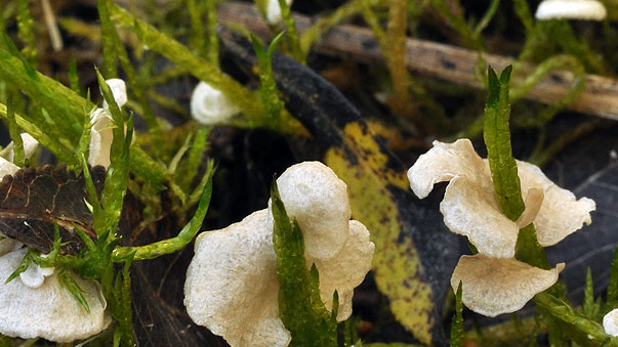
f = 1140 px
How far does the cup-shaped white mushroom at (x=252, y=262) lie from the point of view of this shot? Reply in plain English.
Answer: 3.4 inches, roughly.
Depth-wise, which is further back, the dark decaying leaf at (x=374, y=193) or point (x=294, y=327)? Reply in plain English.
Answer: The dark decaying leaf at (x=374, y=193) is more distant.
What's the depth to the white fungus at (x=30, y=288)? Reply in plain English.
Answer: It's roughly 3.5 inches from the lens.
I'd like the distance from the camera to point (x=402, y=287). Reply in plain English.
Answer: Estimated at 4.2 inches.
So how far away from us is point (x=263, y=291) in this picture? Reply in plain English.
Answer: Roughly 3.5 inches from the viewpoint.
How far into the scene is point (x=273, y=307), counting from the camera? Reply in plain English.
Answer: Depth: 3.5 inches.
